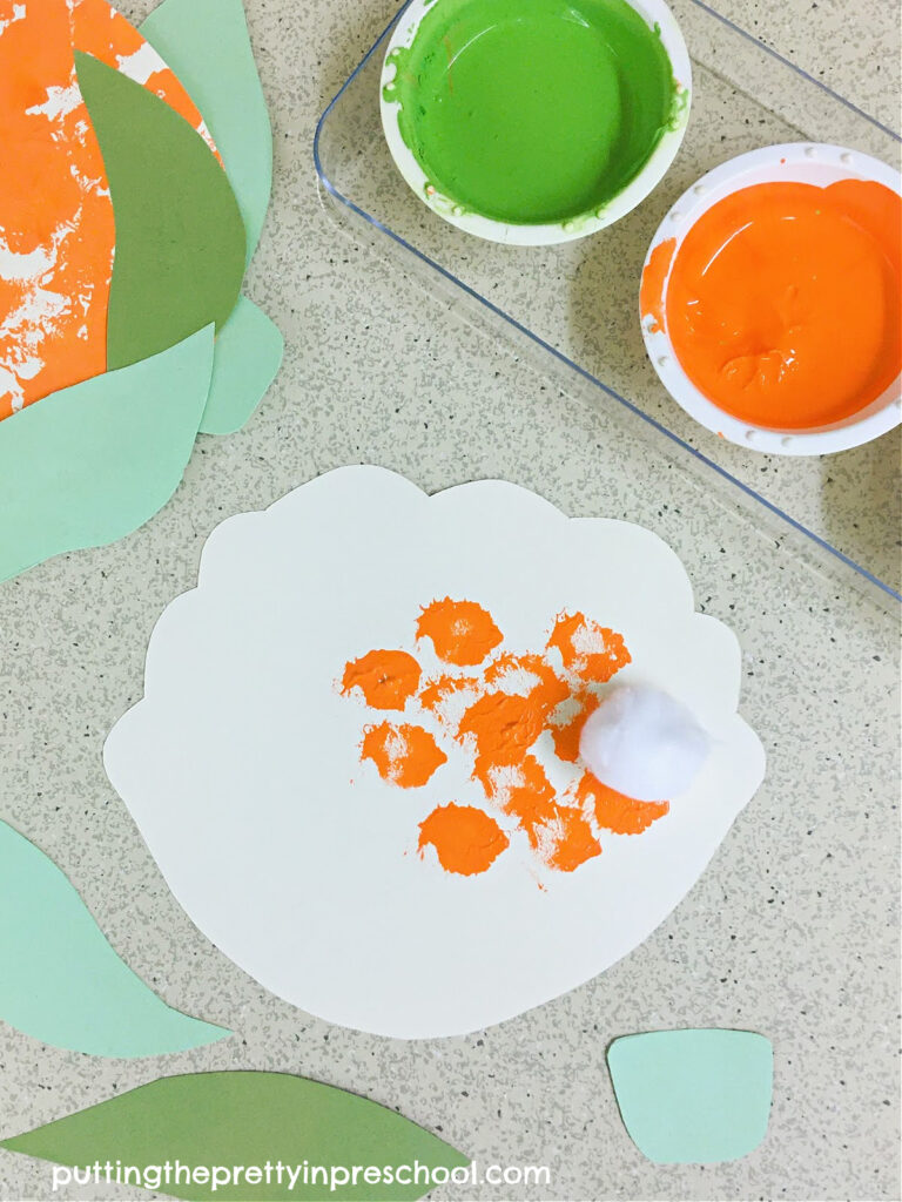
**Can you tell how far the small mint green paper scrap at (693, 1093) is from the camera? A rough figure will do.**
40 cm

**Tell me the distance from the viewpoint to the green paper cutout at (161, 218). A rough figure will do.**
42 cm

**Checking: how far is the paper craft piece at (389, 799) from my camera right now? A rough figure will do.**
41 cm

**Given 30 cm, is the cotton ball at (644, 743) nearer the camera than that?**
nope

